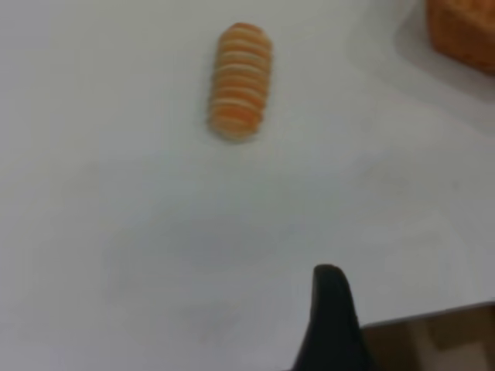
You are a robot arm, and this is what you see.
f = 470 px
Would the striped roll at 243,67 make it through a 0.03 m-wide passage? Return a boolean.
False
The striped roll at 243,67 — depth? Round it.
About 51 cm
